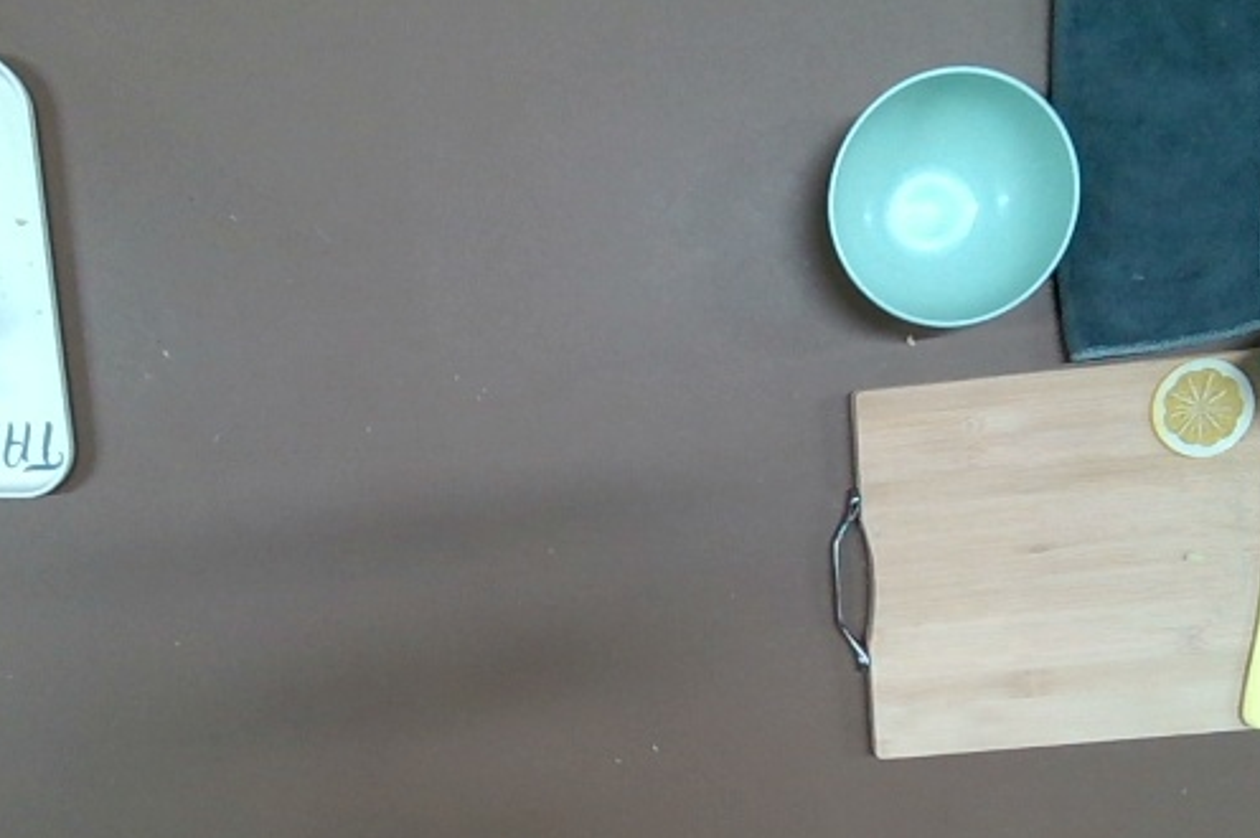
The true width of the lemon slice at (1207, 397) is 5.9 cm.
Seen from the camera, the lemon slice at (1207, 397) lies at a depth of 57.6 cm.
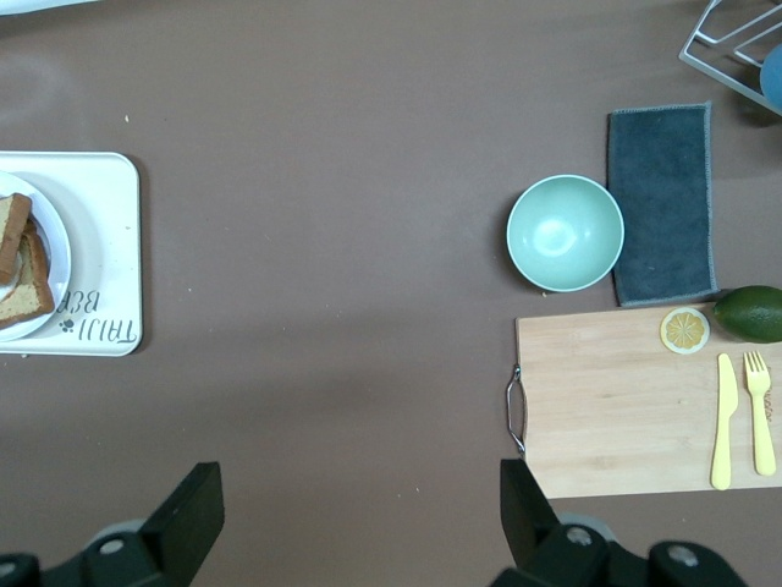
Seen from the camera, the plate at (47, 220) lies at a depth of 61.7 cm.
